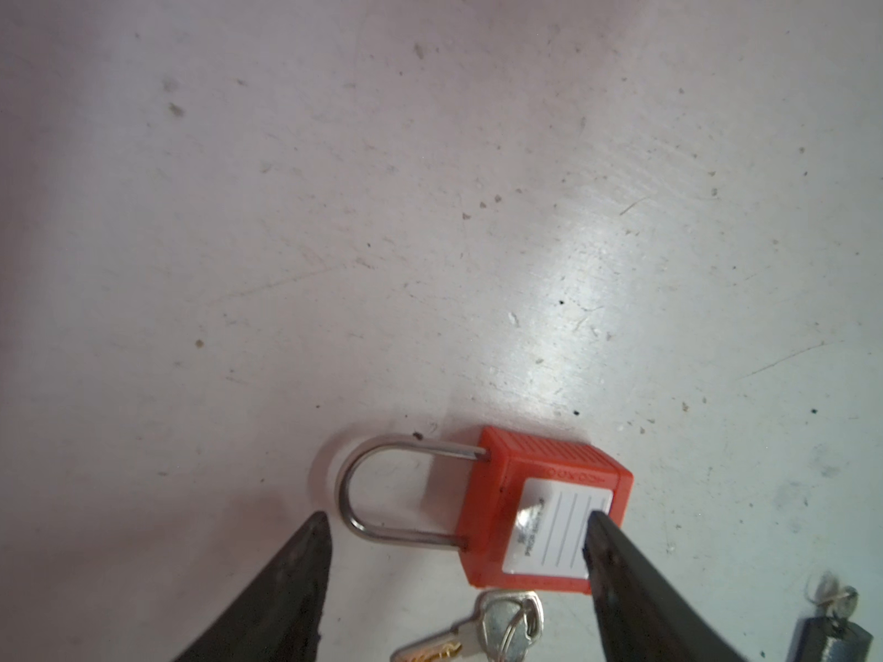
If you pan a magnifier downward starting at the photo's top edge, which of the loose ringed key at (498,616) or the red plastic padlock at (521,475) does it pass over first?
the red plastic padlock
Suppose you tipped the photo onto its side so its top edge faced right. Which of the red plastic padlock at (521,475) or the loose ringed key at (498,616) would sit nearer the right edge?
the red plastic padlock
